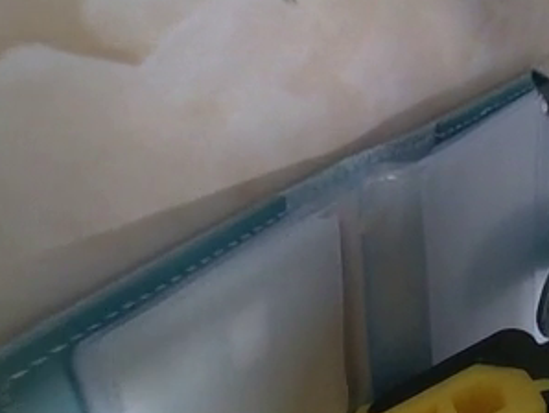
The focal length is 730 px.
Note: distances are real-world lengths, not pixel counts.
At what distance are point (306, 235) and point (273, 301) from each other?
0.014m

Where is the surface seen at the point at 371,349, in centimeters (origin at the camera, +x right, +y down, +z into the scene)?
(2.2, 3.2, 16.3)

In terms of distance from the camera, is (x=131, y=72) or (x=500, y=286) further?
(x=500, y=286)

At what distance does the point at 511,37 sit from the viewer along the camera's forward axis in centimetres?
17.3

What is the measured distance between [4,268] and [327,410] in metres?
0.081

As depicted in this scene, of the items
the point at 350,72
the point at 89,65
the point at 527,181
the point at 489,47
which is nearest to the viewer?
the point at 89,65

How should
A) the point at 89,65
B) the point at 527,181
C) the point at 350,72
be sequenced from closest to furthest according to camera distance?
the point at 89,65 → the point at 350,72 → the point at 527,181

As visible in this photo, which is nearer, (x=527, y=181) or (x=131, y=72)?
(x=131, y=72)

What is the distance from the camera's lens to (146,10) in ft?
0.353

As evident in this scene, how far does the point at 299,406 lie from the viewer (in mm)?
149

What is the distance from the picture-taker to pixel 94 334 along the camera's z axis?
0.112 metres

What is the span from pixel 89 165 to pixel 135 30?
20 mm

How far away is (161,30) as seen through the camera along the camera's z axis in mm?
110

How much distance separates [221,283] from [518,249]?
0.104 meters

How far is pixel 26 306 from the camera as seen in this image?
0.346 ft

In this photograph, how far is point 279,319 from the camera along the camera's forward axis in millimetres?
139

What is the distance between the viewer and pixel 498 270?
193mm

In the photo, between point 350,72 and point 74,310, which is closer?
point 74,310

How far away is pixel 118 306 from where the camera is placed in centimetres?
11.5

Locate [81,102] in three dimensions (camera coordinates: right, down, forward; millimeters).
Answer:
(-27, -14, 104)

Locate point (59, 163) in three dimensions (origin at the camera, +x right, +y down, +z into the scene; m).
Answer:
(-0.030, -0.006, 0.104)

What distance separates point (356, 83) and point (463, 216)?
53 mm

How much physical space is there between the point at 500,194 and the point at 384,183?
4.7 centimetres
